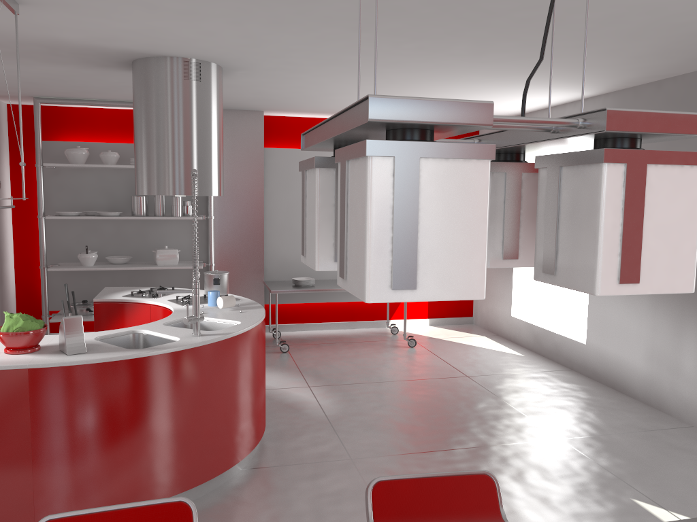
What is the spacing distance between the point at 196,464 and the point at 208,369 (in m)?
0.51

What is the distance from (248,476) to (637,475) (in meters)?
2.34

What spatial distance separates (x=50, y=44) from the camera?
3847 millimetres

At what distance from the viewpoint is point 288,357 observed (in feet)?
20.5

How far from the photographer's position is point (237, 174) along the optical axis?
22.1 feet

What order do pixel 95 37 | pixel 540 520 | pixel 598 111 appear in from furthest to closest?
pixel 95 37, pixel 540 520, pixel 598 111

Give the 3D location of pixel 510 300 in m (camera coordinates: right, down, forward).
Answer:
(1.89, 0.46, 7.04)

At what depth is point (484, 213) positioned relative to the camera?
0.47 m

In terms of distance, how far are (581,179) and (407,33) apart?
10.6ft

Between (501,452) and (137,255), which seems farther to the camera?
(137,255)

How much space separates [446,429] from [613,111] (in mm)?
4099

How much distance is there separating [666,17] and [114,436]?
3493 mm

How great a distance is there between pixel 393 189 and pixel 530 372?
18.8ft

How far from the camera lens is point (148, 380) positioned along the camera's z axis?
2995 mm

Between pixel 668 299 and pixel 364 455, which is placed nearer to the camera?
pixel 364 455

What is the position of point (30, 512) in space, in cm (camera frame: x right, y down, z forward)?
(-148, 117, 282)

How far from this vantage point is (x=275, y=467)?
3702 mm

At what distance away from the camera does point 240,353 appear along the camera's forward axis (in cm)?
350

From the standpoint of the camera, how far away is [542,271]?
58cm

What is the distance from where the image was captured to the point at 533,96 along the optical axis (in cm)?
558

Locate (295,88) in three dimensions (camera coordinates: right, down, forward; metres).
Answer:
(-0.46, -1.52, 5.31)

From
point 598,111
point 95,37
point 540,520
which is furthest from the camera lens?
point 95,37

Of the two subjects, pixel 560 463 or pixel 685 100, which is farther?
pixel 685 100
